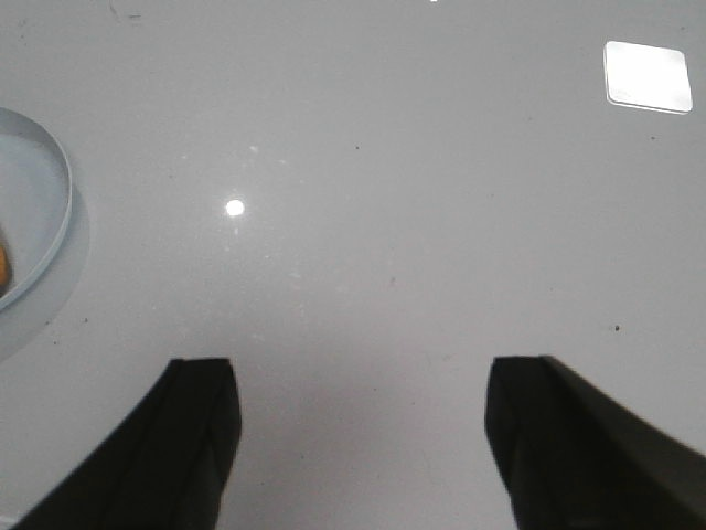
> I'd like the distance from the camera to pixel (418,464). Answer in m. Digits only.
0.313
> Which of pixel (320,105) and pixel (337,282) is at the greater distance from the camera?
pixel (320,105)
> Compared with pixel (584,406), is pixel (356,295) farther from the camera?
yes
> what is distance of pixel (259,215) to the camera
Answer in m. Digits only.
0.386
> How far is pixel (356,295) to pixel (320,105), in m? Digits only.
0.168
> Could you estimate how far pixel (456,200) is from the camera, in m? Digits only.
0.399
